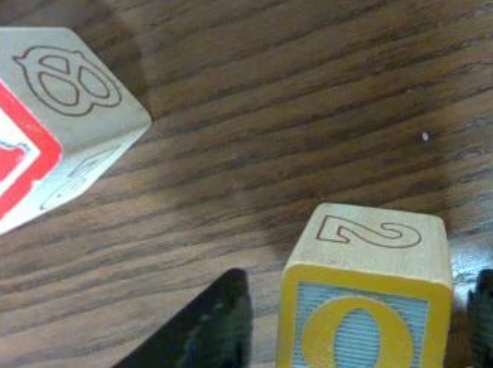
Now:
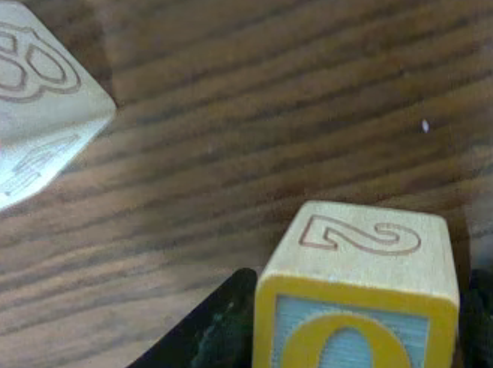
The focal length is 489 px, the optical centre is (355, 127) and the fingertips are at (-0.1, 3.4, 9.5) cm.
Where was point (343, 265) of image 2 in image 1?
[354, 257]
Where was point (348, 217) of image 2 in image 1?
[357, 217]
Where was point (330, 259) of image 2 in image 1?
[343, 252]
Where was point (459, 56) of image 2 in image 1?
[454, 75]
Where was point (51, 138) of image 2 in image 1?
[101, 147]
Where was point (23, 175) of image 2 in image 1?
[74, 180]
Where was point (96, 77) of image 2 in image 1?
[134, 92]
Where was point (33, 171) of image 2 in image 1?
[82, 176]
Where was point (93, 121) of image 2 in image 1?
[133, 132]
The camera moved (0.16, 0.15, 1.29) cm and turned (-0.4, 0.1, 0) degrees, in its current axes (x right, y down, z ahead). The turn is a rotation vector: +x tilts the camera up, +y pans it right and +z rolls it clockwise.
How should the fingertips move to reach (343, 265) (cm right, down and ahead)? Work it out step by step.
In image 1: (354, 257)
Lens distortion: small
Corrected for the turn = (354, 257) rotated by (0.4, -0.1, 0) degrees = (353, 253)
Parallax in y = 253 - 265 = -12 px
Pixels from centre = 253 - 127 = 126 px
Depth = (focal length * move down - pixels from centre * move ahead) / parallax = (489 * 0.15 - 126 * 1.29) / (-12) = (73.35 - 162.54) / (-12) = -89.19 / (-12) = 7.4 cm
Right of the camera = (x - centre x) * depth / focal length = (343 - 355) * 7.4 / 489 = -0.2 cm
Down from the camera = (y - centre y) * depth / focal length = (265 - 127) * 7.4 / 489 = 2.1 cm
From the fingertips = (right, down, depth) - fingertips = (-0.2, 2.1, 7.4) - (-0.1, 3.4, 9.5) = (-0.1, -1.3, -2.1) cm
Would the fingertips close on that exact spot? no
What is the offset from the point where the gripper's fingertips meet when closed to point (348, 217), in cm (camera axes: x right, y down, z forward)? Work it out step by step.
In image 1: (357, 217)
Lens distortion: small
Corrected for the turn = (357, 217) rotated by (0.4, -0.1, 0) degrees = (356, 213)
Parallax in x = 356 - 348 = 8 px, too small to triangulate
Depth by eye ≈ 9.1 cm
Right of the camera = (x - centre x) * depth / focal length = (348 - 355) * 9.1 / 489 = -0.1 cm
Down from the camera = (y - centre y) * depth / focal length = (217 - 127) * 9.1 / 489 = 1.7 cm
From the fingertips = (right, down, depth) - fingertips = (-0.1, 1.7, 9.1) - (-0.1, 3.4, 9.5) = (0.0, -1.7, -0.4) cm
Would the fingertips close on that exact spot? maybe
